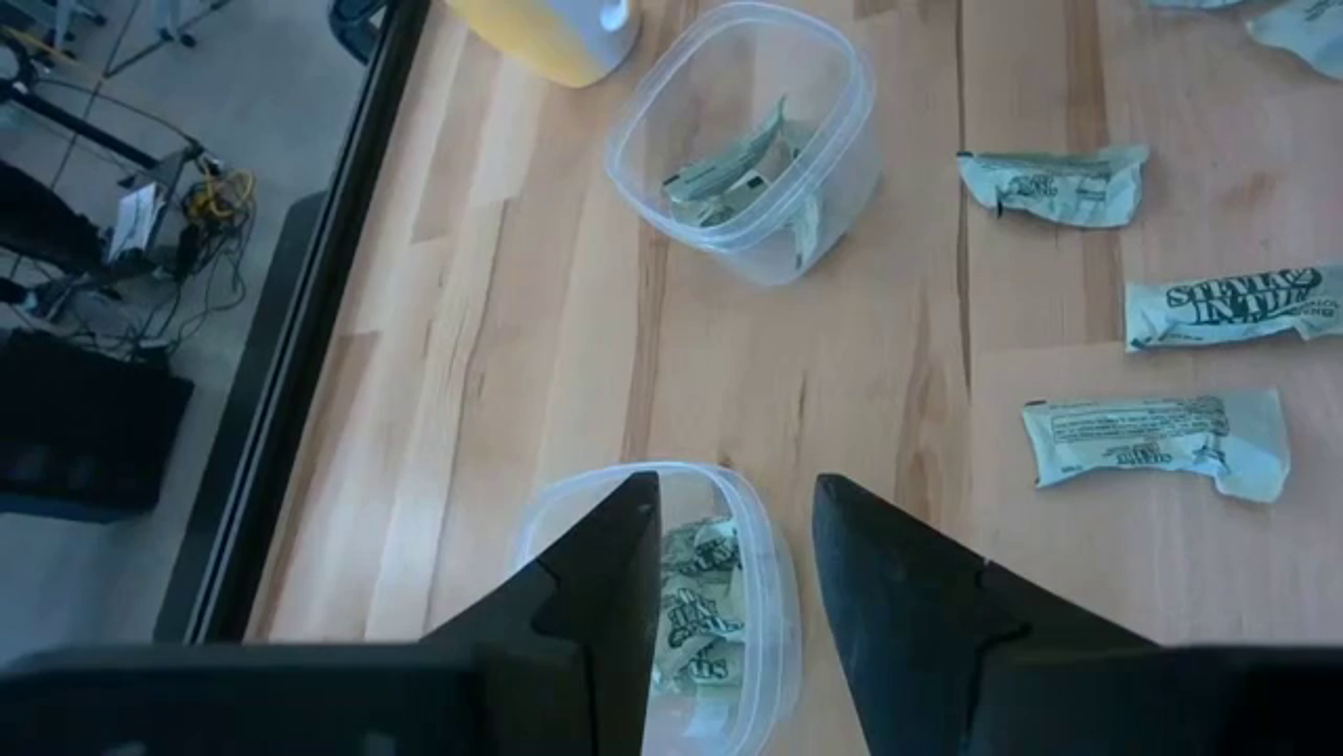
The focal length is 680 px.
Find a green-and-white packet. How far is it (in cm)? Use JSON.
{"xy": [1213, 433], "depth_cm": 17.2}
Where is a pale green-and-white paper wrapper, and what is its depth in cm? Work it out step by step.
Pixel: (1190, 313)
Edges: (1232, 277), (1237, 340)
Span in pixels = √((1237 − 1232)² + (340 − 277)²) = 63 px
Real span ≈ 1.7 cm
Distance = focal length × real span / span in pixels = 680 × 1.7 / 63 = 18.3 cm
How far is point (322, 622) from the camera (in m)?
0.330
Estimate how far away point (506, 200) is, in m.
0.366
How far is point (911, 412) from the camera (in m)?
0.220
